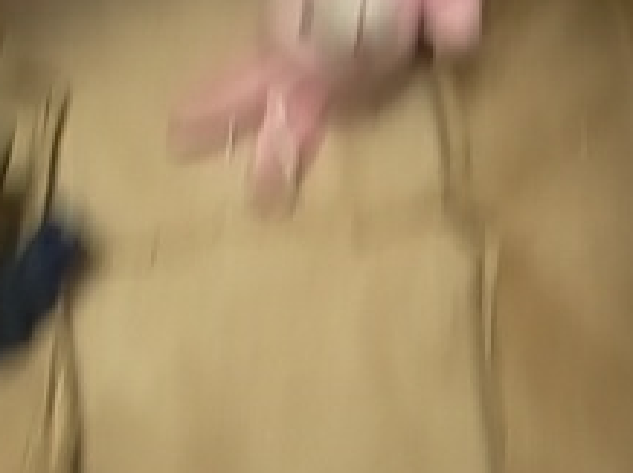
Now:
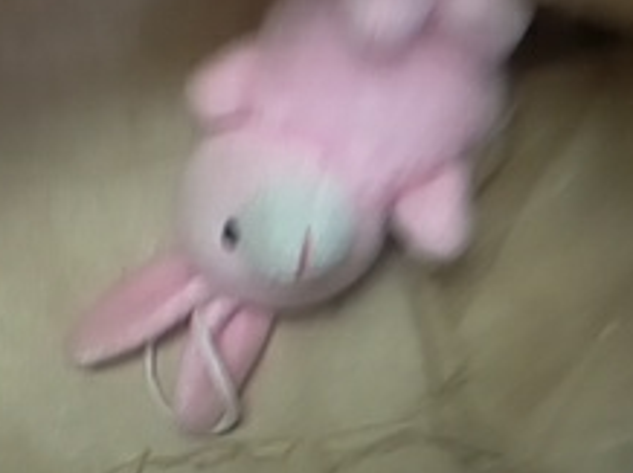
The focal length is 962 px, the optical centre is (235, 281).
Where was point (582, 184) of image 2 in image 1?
[567, 14]
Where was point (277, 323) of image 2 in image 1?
[329, 111]
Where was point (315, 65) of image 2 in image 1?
out of view
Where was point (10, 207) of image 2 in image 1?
[129, 14]
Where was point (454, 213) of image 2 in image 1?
[471, 5]
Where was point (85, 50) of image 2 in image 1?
out of view
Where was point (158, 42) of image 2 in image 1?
out of view
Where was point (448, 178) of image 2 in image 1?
out of view
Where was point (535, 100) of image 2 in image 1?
out of view
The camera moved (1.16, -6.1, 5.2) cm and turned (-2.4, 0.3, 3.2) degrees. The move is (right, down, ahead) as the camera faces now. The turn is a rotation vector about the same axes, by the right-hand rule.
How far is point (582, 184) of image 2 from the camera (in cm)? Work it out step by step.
Same point in image 1: (567, 14)
Lens distortion: small
Without the rotation = (567, 14) rotated by (2.4, -0.3, -3.2) degrees = (549, -48)
Shift in y = -48 − 184 = -232 px
Pixels from centre = -48 − 281 = -329 px
Depth = (focal length × move down − pixels from centre × move ahead) / shift = (962 × (-6.1) − (-329) × 5.2) / (-232) = (-5868.2 − (-1710.8)) / (-232) = -4157.4 / (-232) = 17.9 cm
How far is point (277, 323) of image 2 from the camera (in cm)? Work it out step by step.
Same point in image 1: (329, 111)
Lens distortion: small
Without the rotation = (329, 111) rotated by (2.4, -0.3, -3.2) degrees = (314, 64)
Shift in y = 64 − 323 = -259 px
Pixels from centre = 64 − 281 = -217 px
Depth = (focal length × move down − pixels from centre × move ahead) / shift = (962 × (-6.1) − (-217) × 5.2) / (-259) = (-5868.2 − (-1128.4)) / (-259) = -4739.8 / (-259) = 18.3 cm
